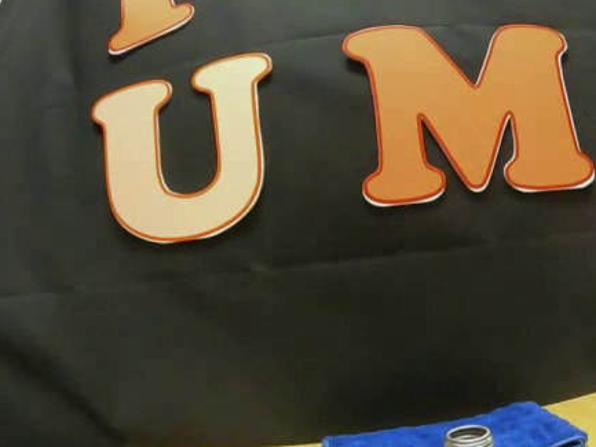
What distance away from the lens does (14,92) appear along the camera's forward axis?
659 millimetres

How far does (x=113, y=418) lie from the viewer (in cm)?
59.3

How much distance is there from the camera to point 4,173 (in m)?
0.642

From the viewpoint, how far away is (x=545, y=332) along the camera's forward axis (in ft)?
1.825

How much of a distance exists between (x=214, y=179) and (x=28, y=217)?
333mm

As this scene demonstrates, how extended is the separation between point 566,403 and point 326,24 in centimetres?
76.5

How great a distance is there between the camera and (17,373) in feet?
1.987

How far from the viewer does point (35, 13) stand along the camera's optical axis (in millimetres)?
679

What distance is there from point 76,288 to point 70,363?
0.140 metres

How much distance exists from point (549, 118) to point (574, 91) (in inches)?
3.21

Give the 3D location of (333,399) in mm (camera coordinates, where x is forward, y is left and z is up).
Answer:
(572, -47, -280)

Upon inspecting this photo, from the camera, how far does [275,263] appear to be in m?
0.589

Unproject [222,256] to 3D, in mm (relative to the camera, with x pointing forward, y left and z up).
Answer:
(596, 104, -50)

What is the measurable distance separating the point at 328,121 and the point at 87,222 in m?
0.393

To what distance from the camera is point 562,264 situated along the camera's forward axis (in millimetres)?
559

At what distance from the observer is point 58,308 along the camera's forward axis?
24.06 inches

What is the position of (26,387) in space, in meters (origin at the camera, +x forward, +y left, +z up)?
(0.603, 0.475, -0.299)

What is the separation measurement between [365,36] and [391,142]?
7.69 inches
